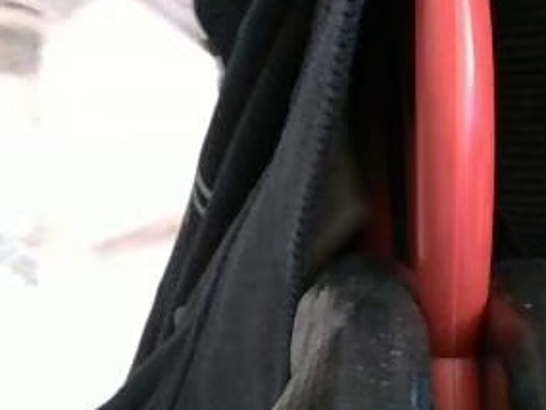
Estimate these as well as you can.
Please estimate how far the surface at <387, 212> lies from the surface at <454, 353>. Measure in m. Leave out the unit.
0.030
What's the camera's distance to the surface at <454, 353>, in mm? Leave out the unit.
82
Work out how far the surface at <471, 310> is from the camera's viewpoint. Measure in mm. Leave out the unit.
82
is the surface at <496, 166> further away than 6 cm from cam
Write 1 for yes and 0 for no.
1
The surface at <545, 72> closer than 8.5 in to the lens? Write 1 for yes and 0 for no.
1
